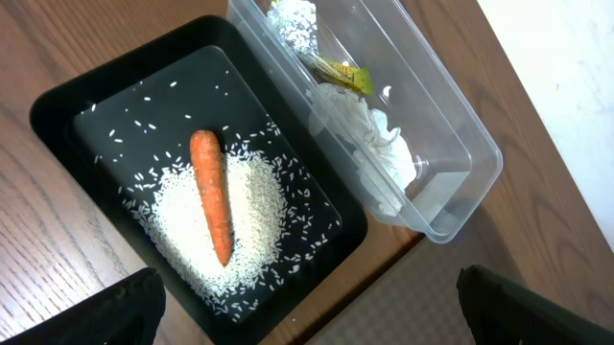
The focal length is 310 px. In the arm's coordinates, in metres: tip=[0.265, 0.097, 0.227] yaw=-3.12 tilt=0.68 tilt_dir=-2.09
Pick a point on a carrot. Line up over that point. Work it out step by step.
Carrot: pixel (205, 153)
Going straight down, the gripper lands at: (218, 231)
Gap right in the picture ≈ -0.015 m
Gap up in the picture ≈ 0.071 m
Picture right, in the arm's axes = (cos(yaw), sin(yaw)) = (cos(-3.12), sin(-3.12)) = (-1.000, -0.022)
Picture up, in the arm's axes = (-sin(yaw), cos(yaw)) = (0.022, -1.000)
Move = gap right × picture right + gap up × picture up = -0.015 × (-1.000, -0.022) + 0.071 × (0.022, -1.000) = (0.017, -0.071) m
Goal = tip + move = (0.265, 0.097) + (0.017, -0.071) = (0.282, 0.026) m
Length of the move = √(0.017² + (-0.071)²) = 0.073 m
Lined up before the move (within 0.02 m)? 0.073 ≥ 0.02, so no
